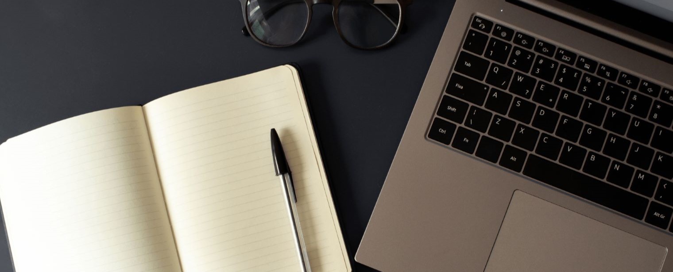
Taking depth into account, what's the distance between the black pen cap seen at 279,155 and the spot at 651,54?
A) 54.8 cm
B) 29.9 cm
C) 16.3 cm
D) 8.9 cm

B

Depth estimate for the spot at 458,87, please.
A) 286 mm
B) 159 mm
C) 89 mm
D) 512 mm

D

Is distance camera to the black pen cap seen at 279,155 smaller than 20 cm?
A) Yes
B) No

B

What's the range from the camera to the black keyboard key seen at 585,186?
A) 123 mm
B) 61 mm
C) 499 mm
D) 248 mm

C

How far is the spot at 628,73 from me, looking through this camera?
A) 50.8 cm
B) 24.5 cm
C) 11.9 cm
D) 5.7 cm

A

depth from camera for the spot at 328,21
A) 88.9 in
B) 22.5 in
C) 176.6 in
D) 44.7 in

B

